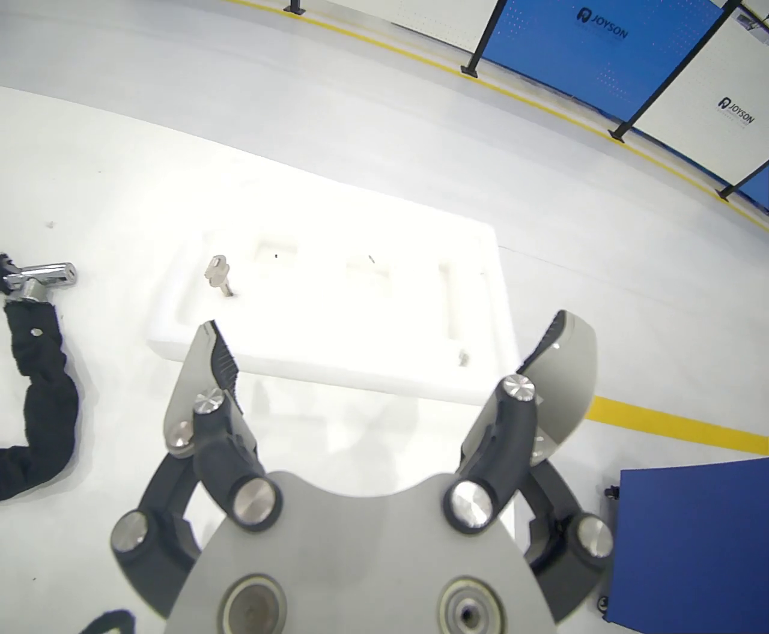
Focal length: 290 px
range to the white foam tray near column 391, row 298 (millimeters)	247
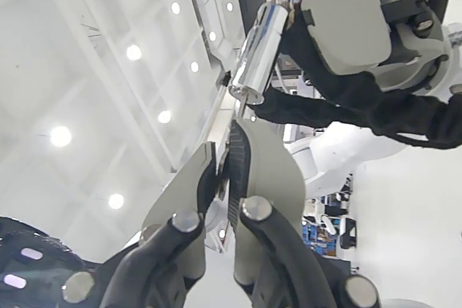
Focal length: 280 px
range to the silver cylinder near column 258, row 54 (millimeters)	127
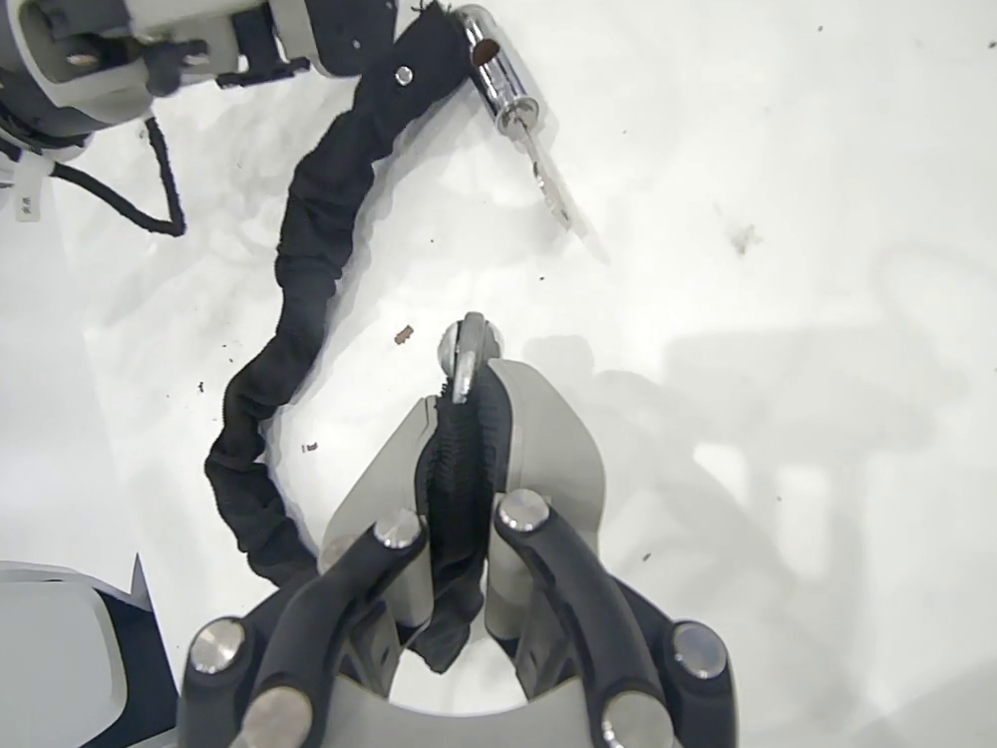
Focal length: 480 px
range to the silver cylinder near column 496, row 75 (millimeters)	169
